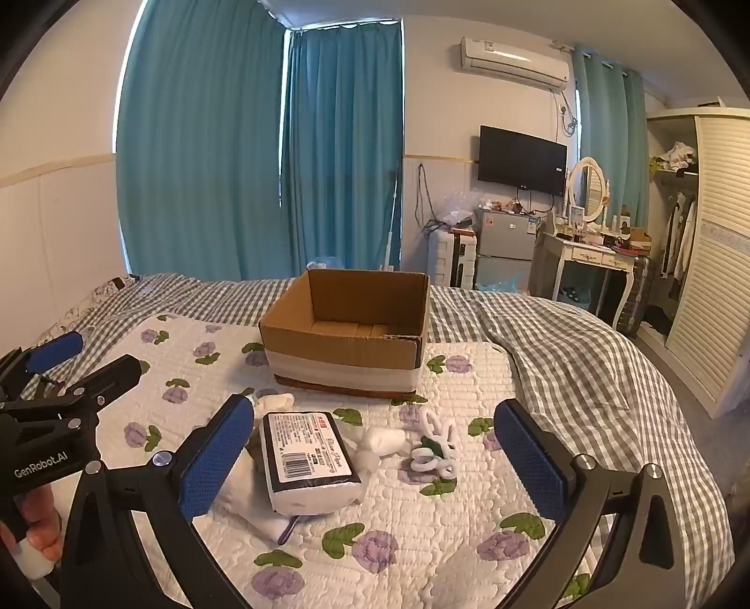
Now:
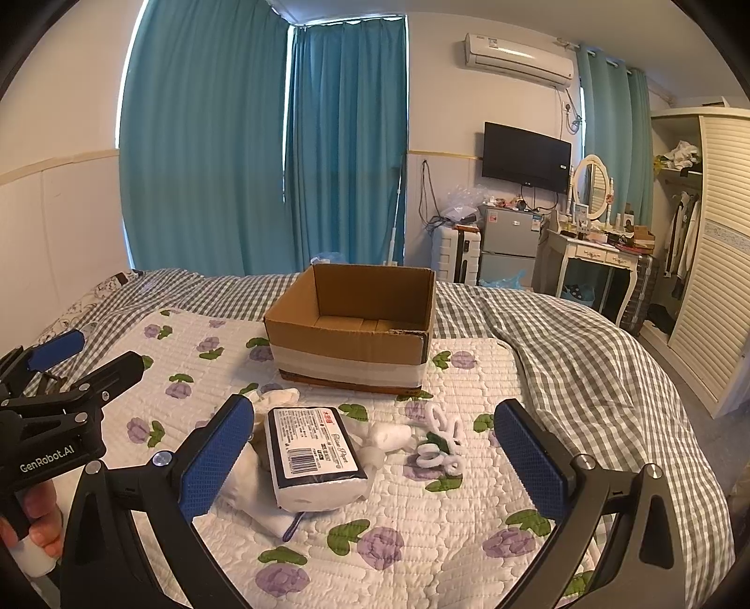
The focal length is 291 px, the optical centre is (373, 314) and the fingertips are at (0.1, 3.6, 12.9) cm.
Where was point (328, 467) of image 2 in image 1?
[322, 471]
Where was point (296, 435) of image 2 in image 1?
[291, 440]
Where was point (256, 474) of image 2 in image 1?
[251, 478]
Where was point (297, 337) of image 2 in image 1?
[292, 342]
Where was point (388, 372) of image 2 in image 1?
[383, 377]
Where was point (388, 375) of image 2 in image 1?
[383, 380]
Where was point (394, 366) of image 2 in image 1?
[389, 371]
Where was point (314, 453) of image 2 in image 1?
[308, 457]
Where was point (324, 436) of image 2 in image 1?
[318, 441]
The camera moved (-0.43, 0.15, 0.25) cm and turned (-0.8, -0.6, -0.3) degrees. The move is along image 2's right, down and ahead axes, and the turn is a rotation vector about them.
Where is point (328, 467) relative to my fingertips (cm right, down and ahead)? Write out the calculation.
Match in image 1: (322, 471)
Lens distortion: too large to triangulate
Depth by eye ~ 22.9 cm
Right of the camera ~ -4.0 cm
Down from the camera ~ 13.5 cm
Offset = (right, down, depth) - fingertips = (-4.0, 13.5, 22.9) - (0.1, 3.6, 12.9) = (-4.1, 9.9, 10.0) cm
Between the fingers? no
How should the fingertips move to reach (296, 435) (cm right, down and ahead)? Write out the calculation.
Match in image 1: (291, 440)
Lens distortion: small
Corrected for the turn = (291, 440) rotated by (0.8, 0.6, 0.3) degrees = (294, 434)
Disparity in x = 294 - 296 = -2 px, too small to triangulate
Depth by eye ~ 25.9 cm
Right of the camera ~ -7.5 cm
Down from the camera ~ 11.9 cm
Offset = (right, down, depth) - fingertips = (-7.5, 11.9, 25.9) - (0.1, 3.6, 12.9) = (-7.6, 8.3, 13.0) cm
Between the fingers? no
